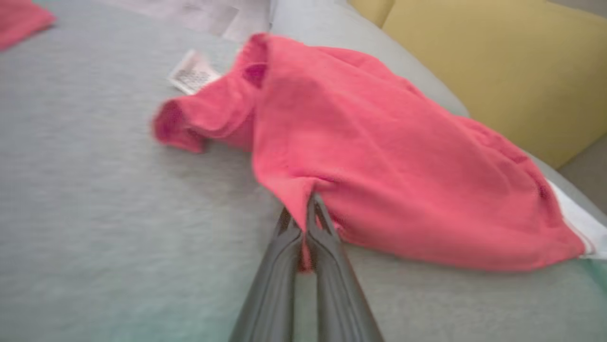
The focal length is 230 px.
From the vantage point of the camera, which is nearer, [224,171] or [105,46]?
[224,171]

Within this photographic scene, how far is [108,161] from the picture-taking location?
4.21 inches

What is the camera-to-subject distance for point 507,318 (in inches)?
5.41

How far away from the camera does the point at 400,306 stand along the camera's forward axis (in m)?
0.12

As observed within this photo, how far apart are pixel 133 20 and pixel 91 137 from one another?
0.19m

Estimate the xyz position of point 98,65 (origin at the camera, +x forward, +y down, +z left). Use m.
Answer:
(0.149, -0.078, 0.138)

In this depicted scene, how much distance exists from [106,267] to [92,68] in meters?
0.14

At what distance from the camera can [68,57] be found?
14.5 centimetres

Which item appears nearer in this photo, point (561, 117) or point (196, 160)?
point (196, 160)

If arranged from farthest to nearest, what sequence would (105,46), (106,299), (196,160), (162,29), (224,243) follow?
(162,29), (105,46), (196,160), (224,243), (106,299)

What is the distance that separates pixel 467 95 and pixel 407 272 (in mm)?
797

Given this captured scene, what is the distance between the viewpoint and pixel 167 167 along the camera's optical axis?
4.60 inches

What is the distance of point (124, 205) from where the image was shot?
9.7cm

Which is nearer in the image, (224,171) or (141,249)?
(141,249)

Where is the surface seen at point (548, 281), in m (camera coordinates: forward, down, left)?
(0.177, 0.081, -0.199)

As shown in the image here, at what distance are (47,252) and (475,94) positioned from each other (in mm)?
902

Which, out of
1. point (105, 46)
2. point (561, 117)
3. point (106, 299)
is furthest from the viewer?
point (561, 117)

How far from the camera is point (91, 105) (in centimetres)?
12.5

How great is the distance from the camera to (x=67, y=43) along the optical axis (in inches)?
6.10

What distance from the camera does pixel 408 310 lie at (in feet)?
0.38

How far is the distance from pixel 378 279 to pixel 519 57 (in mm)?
805

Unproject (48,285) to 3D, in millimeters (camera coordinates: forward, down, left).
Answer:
(73, 35, 86)
